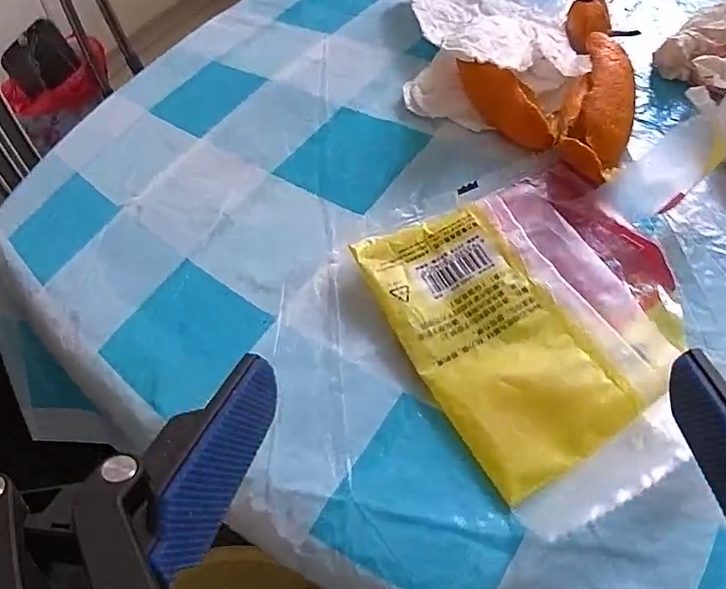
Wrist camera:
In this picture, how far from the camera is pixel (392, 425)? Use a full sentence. In this image, the depth of pixel (392, 425) is roughly 164 mm.
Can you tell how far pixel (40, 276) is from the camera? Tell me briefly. The z-distance from the camera to pixel (40, 276) is 223 mm.
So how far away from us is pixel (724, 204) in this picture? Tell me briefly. The range from the camera to pixel (724, 204) is 184 mm.
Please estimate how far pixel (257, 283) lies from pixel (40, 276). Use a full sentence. A string stretched from pixel (257, 283) to pixel (40, 276) would measure 122 mm.
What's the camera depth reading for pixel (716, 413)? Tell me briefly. Judging by eye, pixel (716, 413) is 79 mm from the camera.
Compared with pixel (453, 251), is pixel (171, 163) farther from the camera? yes
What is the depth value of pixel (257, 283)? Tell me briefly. Pixel (257, 283) is at a depth of 204 mm.
